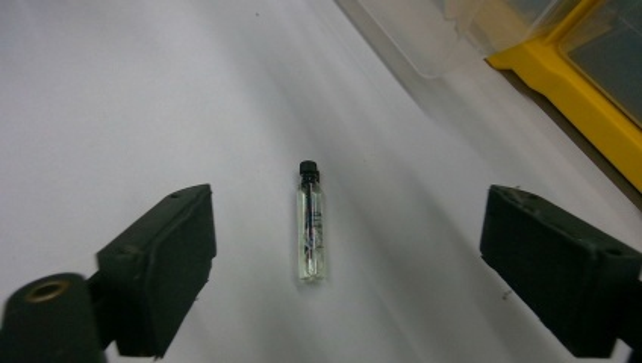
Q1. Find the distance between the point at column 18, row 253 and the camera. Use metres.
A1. About 0.124m.

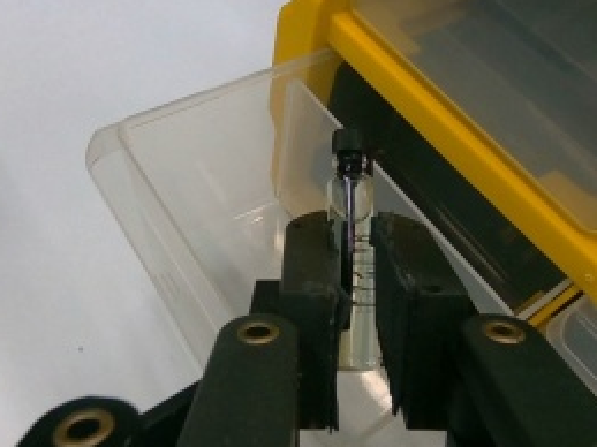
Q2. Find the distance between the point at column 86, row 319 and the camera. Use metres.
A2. About 0.228m.

